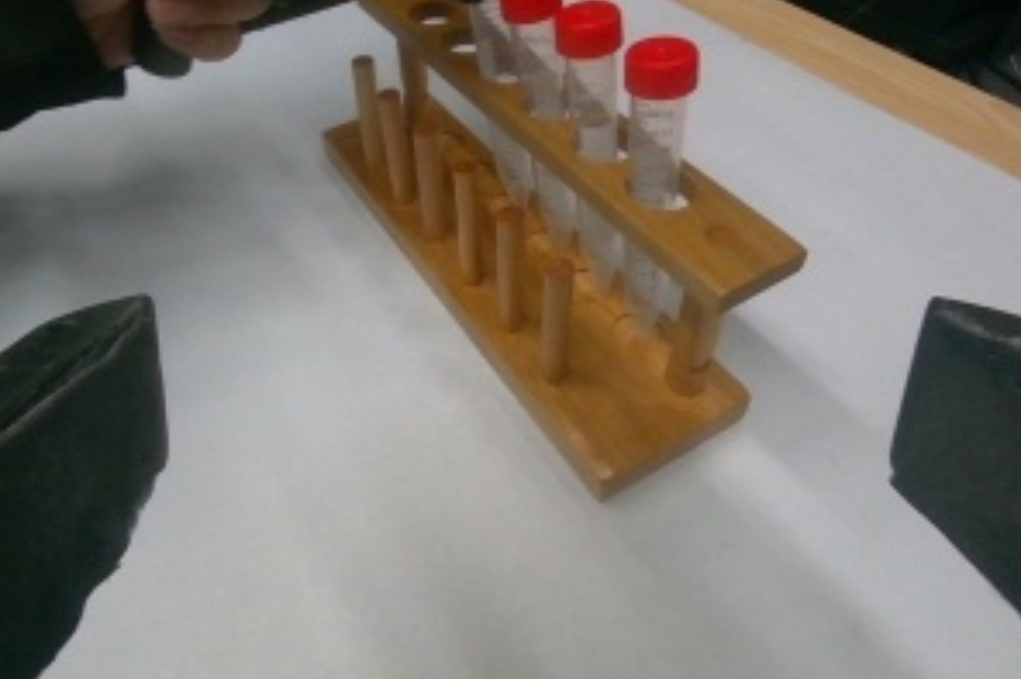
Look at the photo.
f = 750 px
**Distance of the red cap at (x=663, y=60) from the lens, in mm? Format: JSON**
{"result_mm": 209}

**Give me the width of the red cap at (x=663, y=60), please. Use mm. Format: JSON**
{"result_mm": 20}

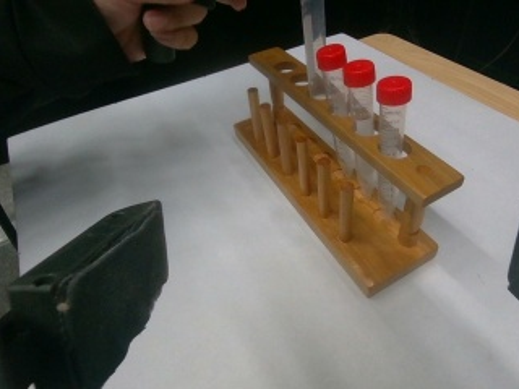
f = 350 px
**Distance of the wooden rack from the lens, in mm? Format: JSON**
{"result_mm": 270}

